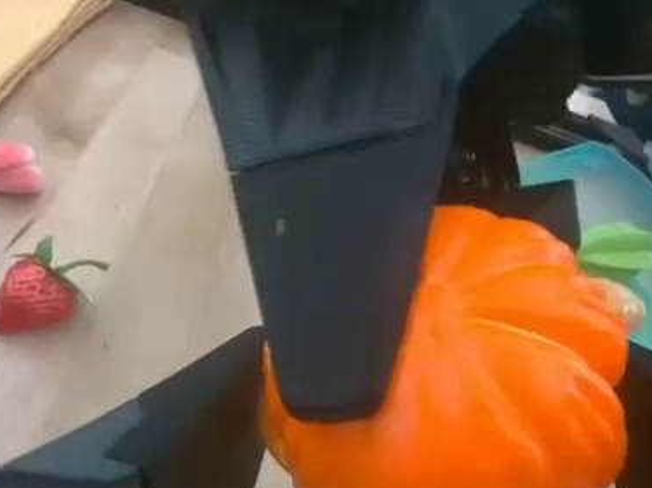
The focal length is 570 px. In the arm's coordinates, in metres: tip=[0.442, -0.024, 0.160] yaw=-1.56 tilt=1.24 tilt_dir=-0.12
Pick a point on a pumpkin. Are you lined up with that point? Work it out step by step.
Pumpkin: at (470, 391)
Spot straight below the gripper: (418, 361)
Error right in the image ≈ -0.004 m
Error up in the image ≈ -0.024 m
Image right, in the arm's axes = (cos(yaw), sin(yaw)) = (cos(-1.56), sin(-1.56)) = (0.011, -1.000)
Image up, in the arm's axes = (-sin(yaw), cos(yaw)) = (1.000, 0.011)
Move = error right × image right + error up × image up = -0.004 × (0.011, -1.000) + (-0.024) × (1.000, 0.011) = (-0.024, 0.004) m
Goal = tip + move = (0.442, -0.024) + (-0.024, 0.004) = (0.418, -0.020) m
Length of the move = √((-0.024)² + 0.004²) = 0.024 m
Lined up (within 0.02 m)? 0.024 ≥ 0.02, so no
